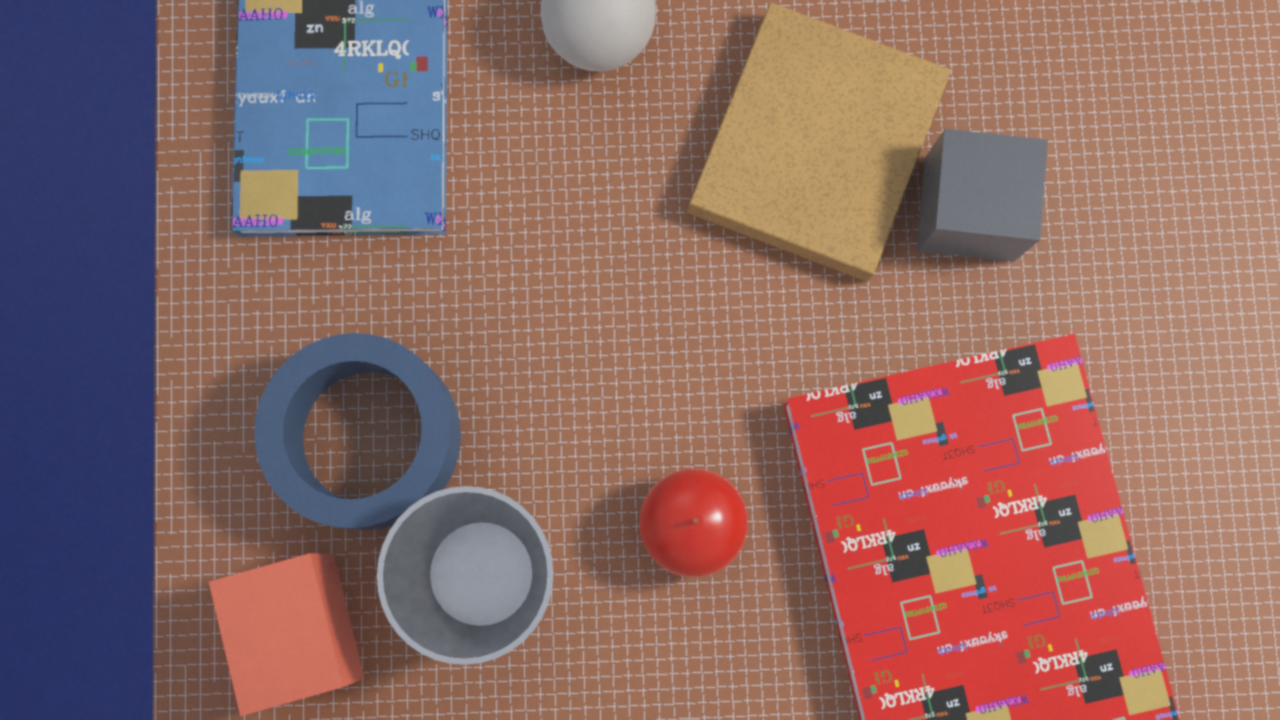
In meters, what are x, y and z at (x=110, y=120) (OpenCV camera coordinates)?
(-0.601, -0.272, 1.644)

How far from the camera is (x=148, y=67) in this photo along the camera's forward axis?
5.422 ft

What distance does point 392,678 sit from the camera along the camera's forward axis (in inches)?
32.29

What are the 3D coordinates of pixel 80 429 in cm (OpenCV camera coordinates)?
(-61.6, 7.7, 159.4)

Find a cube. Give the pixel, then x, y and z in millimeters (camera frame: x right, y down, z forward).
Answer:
[982,195], at (189, -91, 800)

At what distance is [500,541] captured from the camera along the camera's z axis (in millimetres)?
827

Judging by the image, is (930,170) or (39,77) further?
(39,77)

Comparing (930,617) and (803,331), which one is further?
(803,331)

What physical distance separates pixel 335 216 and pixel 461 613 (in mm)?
240

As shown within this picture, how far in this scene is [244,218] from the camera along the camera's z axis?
0.84m

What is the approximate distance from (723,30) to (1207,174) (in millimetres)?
300

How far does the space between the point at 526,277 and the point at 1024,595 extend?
0.34 m

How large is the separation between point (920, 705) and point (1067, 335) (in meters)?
0.22

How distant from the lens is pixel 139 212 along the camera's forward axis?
64.12 inches

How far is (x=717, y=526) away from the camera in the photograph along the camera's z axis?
2.553 ft

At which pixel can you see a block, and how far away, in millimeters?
(286, 631), 765 millimeters

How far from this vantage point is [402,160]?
0.85 metres

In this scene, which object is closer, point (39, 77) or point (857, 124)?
point (857, 124)

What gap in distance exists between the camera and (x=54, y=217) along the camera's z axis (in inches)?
64.10
